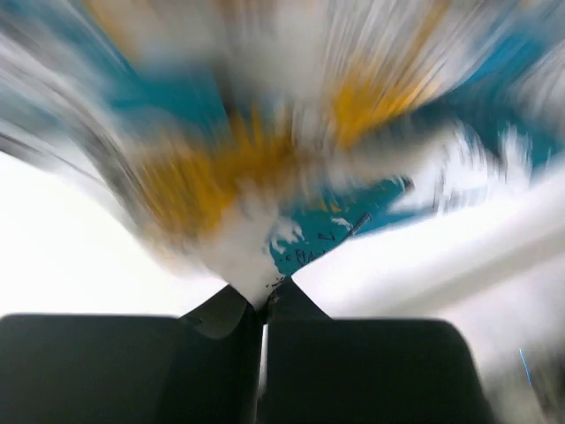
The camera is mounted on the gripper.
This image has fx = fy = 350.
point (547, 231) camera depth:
0.415 m
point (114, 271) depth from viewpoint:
0.236 m
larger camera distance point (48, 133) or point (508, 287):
Point (508, 287)
